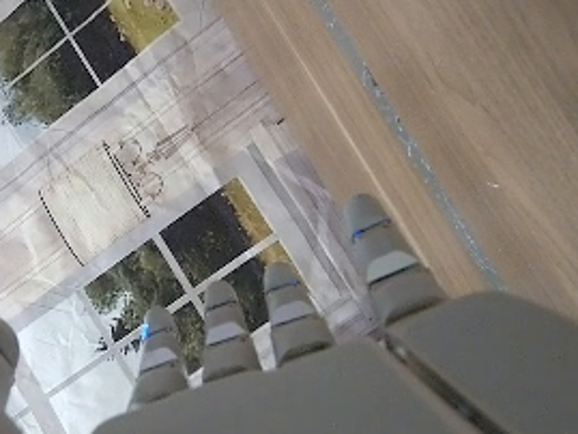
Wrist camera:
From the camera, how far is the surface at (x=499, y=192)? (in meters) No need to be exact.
0.32 meters
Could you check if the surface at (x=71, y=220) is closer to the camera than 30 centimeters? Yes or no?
no
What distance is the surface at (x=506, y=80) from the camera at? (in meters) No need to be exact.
0.26 meters
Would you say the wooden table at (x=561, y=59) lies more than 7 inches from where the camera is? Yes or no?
yes
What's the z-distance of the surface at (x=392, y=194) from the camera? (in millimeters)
460 millimeters
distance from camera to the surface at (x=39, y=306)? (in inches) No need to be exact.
22 inches
